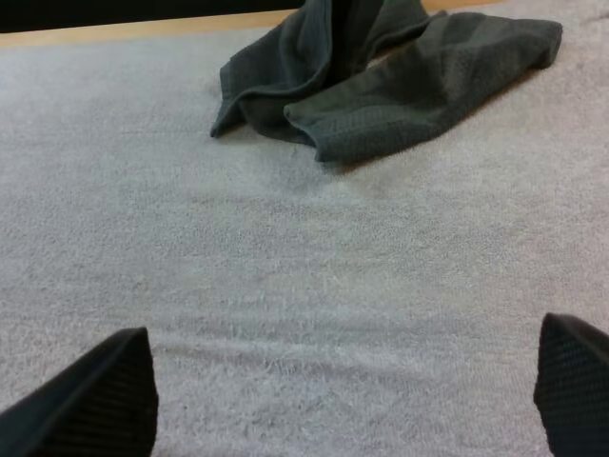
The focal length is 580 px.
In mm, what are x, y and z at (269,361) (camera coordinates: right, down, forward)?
(-27, 80, 376)

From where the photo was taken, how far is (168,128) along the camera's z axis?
1.930ft

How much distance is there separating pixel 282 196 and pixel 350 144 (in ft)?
0.24

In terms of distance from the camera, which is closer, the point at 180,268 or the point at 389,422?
the point at 389,422

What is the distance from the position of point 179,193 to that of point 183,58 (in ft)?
0.79

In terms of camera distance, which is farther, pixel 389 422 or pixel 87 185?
pixel 87 185

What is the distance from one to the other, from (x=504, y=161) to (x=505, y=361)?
0.18 meters

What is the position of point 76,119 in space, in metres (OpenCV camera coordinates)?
(-0.254, -0.128, 0.633)

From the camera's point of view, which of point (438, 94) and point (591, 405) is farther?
point (438, 94)

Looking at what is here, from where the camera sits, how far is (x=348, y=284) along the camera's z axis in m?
0.41

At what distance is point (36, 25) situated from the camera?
851 millimetres

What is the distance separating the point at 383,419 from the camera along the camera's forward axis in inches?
13.22

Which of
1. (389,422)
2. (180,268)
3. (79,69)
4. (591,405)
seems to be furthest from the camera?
(79,69)

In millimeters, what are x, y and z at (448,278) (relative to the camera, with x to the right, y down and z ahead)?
(94, 28, 397)

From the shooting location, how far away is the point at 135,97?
641 millimetres

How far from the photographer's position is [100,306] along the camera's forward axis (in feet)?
1.44

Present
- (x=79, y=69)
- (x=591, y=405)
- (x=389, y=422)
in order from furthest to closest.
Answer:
(x=79, y=69) > (x=389, y=422) > (x=591, y=405)

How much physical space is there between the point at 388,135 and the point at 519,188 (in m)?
0.12

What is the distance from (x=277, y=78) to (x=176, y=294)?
251mm

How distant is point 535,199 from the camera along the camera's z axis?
43.3 cm

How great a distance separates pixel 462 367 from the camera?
34.9 cm

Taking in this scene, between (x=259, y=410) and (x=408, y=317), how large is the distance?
0.369ft

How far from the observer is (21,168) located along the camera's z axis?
0.59m
